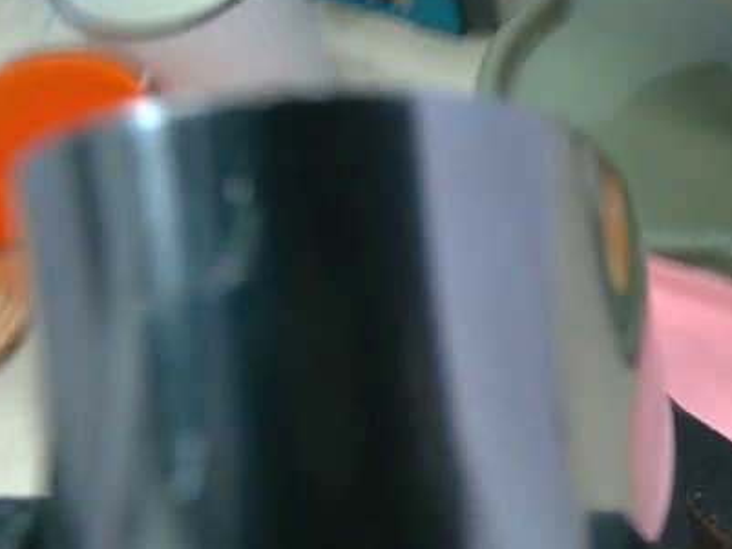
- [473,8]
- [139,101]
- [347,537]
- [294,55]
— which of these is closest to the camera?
[347,537]

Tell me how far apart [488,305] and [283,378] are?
2.1 centimetres

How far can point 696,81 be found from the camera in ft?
1.117

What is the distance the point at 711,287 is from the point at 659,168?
61mm

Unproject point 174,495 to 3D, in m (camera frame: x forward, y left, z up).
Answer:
(0.072, 0.016, -0.019)

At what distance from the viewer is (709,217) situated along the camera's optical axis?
301 mm

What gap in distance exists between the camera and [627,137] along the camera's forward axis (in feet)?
1.085

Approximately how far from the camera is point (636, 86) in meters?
0.345

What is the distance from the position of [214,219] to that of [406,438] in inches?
1.06

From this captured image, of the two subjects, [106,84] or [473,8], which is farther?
[473,8]

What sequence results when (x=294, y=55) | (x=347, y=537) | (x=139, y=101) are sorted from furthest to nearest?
(x=294, y=55) → (x=139, y=101) → (x=347, y=537)

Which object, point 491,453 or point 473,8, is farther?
point 473,8

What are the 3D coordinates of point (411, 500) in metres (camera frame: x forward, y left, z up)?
(0.072, -0.004, -0.021)

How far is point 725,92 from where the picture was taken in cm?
33.5

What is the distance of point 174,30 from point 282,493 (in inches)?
9.83

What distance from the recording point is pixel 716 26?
35.4 centimetres

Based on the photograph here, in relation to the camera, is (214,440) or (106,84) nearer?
(214,440)

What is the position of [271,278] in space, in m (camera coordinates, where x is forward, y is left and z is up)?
(0.076, 0.008, 0.000)

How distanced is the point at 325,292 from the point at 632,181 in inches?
10.68

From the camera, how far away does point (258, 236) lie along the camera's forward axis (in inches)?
3.02

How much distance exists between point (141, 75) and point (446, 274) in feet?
0.809

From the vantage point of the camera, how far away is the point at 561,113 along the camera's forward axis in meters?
0.343

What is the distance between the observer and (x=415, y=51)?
392 mm
